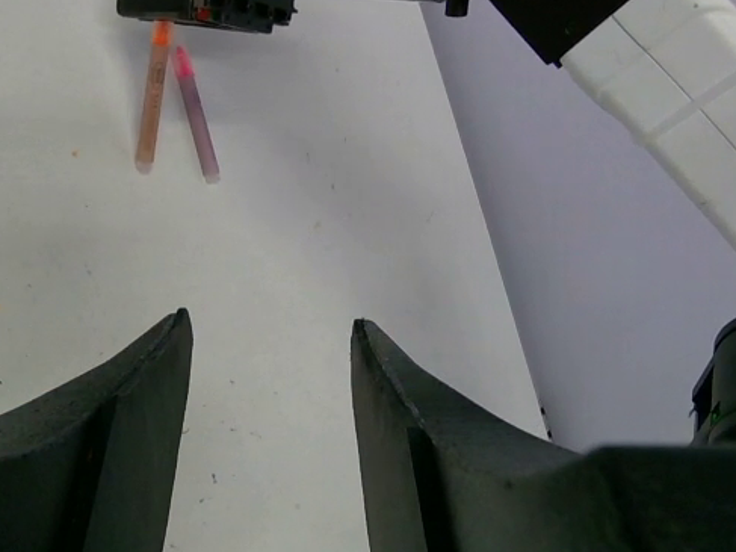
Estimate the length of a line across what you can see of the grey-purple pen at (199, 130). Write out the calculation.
Real size: about 10.7 cm
Edges: (178, 47), (213, 182)
Size in pixels = sqrt((213 - 178)^2 + (182 - 47)^2) = 139 px
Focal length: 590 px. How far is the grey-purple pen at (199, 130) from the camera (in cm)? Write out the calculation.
Depth = focal length * real size / size in pixels = 590 * 10.7 / 139 = 45.4 cm
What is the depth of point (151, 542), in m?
0.110
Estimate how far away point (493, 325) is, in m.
0.677
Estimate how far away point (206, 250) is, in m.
0.421
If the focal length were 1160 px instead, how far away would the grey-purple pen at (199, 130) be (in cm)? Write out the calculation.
Depth = focal length * real size / size in pixels = 1160 * 10.7 / 139 = 89.3 cm
